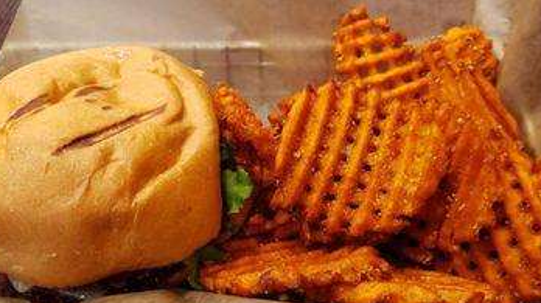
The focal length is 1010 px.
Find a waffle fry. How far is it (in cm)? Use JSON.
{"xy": [289, 268], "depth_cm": 39.7}
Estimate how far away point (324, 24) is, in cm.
55.2
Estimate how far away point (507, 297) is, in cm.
40.2
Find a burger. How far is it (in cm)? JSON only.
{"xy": [89, 174], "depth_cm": 38.4}
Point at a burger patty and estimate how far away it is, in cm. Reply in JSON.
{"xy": [69, 294], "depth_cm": 41.8}
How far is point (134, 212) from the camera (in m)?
0.388
